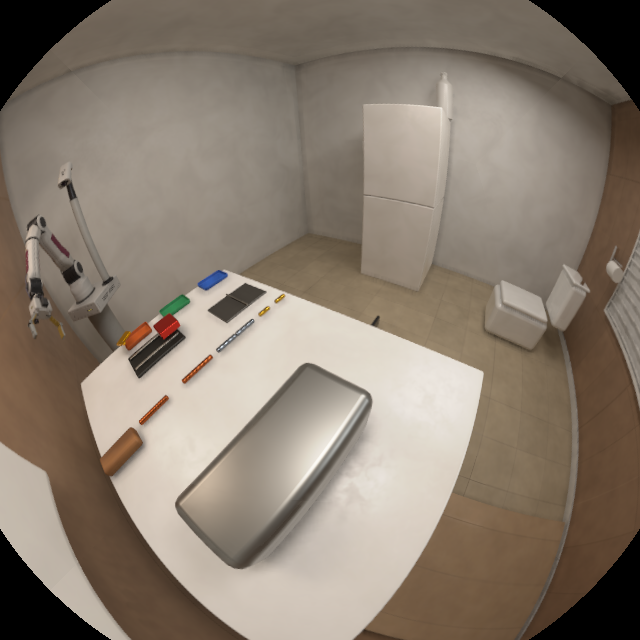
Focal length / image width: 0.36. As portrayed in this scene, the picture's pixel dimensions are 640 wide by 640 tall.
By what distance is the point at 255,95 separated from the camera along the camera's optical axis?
157.2 cm

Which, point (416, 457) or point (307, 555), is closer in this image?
point (307, 555)

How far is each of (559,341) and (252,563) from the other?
2892 mm

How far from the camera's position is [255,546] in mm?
192

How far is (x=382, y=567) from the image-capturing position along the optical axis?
0.227 m

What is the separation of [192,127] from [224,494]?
8.042 feet

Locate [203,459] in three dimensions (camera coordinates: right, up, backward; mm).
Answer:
(-258, -309, -400)

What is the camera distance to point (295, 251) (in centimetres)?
290.0

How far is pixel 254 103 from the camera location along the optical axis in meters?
1.629

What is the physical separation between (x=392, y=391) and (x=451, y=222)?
2.375 metres

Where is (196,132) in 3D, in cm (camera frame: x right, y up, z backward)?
(-111.4, 169.1, -137.4)

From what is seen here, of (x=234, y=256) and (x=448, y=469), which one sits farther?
(x=234, y=256)

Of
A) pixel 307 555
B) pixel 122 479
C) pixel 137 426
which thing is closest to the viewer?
pixel 307 555

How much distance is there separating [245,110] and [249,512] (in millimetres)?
2896

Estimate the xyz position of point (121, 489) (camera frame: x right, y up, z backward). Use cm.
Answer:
(-48.9, -41.8, -30.1)

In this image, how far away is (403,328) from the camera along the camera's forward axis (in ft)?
5.820

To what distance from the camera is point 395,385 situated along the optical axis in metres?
0.528

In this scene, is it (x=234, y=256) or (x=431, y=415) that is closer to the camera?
(x=431, y=415)

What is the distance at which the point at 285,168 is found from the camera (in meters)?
2.457

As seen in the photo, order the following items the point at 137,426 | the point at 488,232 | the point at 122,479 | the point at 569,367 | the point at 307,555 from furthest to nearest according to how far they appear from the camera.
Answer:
the point at 488,232 > the point at 569,367 > the point at 137,426 > the point at 122,479 > the point at 307,555

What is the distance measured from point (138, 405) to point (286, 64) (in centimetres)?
355.2

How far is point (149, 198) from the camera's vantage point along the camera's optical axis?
1.353 m

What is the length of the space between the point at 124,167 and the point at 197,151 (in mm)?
702
